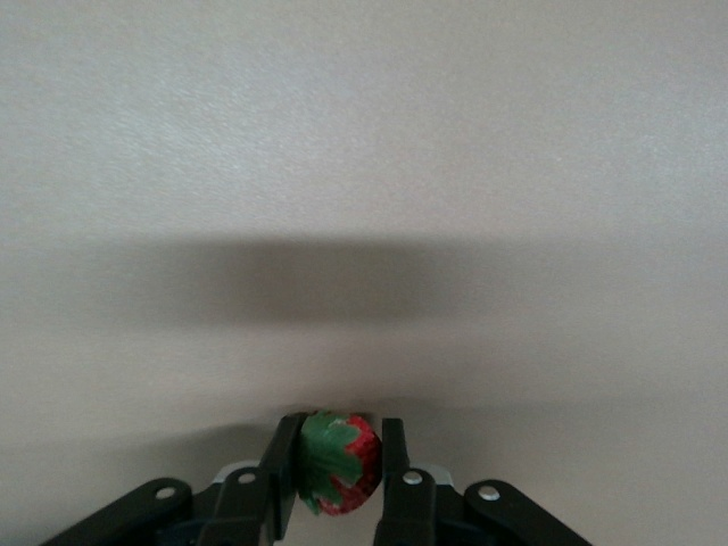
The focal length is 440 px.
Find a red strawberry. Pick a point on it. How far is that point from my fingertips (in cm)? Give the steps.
Where the fingertips would meet: pixel (339, 444), depth ≈ 16.4 cm
Red strawberry: pixel (340, 468), depth ≈ 13.7 cm
Forward = object depth - fingertip depth = 13.7 - 16.4 = -2.7 cm
Right of the fingertips ≈ 0.2 cm
Down from the fingertips ≈ -0.3 cm
Straight-line distance = √(forward² + right² + down²) = √((-2.7)² + 0.2² + (-0.3)²) = 2.7 cm
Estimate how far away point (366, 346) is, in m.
0.157
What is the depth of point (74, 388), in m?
0.144
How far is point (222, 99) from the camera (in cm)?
13.7
